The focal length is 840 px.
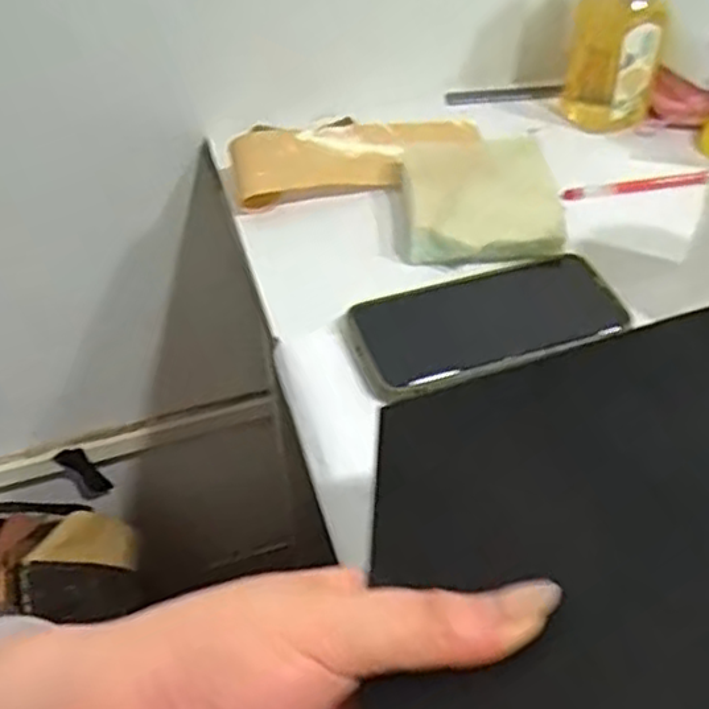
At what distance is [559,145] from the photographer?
0.689 meters

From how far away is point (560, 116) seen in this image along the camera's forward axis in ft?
2.264

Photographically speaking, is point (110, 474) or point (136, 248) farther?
point (110, 474)

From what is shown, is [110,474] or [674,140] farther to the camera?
[110,474]

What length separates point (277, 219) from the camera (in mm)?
615

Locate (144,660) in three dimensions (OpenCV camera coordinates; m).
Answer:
(-0.060, 0.087, 0.240)

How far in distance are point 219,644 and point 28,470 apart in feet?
2.299

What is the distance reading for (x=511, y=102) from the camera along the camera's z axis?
0.715 m

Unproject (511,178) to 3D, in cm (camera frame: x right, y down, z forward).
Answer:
(10.7, -12.0, 56.9)

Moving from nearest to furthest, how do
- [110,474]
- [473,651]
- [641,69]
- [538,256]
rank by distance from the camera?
[473,651], [538,256], [641,69], [110,474]

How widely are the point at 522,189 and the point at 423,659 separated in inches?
15.76

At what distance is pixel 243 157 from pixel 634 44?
11.84 inches

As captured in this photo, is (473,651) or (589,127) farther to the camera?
(589,127)

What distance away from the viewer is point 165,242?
0.759m

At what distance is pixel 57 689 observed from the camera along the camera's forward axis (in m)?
0.244

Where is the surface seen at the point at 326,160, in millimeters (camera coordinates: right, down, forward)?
(-20, -141, 608)

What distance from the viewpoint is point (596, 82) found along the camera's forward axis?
2.147ft

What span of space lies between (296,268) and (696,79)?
1.138 feet

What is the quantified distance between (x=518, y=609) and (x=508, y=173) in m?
0.398

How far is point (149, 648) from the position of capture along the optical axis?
0.243 metres

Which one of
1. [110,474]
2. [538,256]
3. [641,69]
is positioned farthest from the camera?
[110,474]

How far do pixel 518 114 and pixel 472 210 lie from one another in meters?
0.195

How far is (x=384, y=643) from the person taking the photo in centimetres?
22.9
